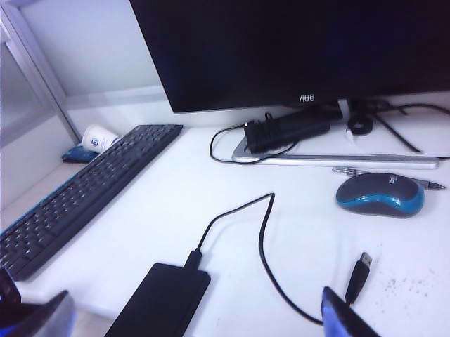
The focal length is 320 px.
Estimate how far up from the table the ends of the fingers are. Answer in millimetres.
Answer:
220mm
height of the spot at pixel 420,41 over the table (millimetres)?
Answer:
152mm
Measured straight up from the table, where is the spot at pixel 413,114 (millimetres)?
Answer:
0mm
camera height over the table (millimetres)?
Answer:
298mm
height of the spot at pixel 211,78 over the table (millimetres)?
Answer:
139mm
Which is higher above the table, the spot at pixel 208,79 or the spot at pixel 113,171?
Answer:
the spot at pixel 208,79
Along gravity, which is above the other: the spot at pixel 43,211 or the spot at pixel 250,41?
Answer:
the spot at pixel 250,41
